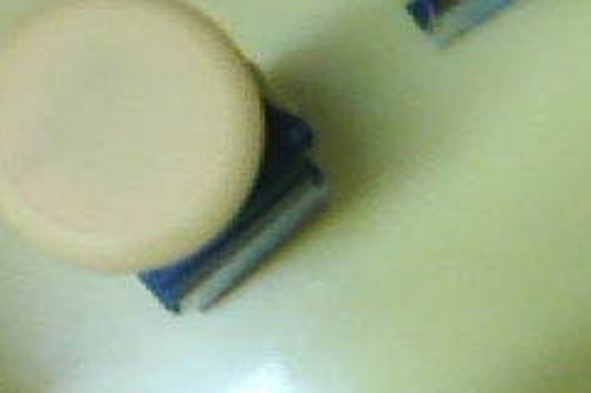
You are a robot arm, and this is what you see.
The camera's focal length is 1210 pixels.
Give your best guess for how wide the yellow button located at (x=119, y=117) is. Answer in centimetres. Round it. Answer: The yellow button located at (x=119, y=117): about 4 centimetres.
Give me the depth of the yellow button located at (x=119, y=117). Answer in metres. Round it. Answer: Approximately 0.16 metres.
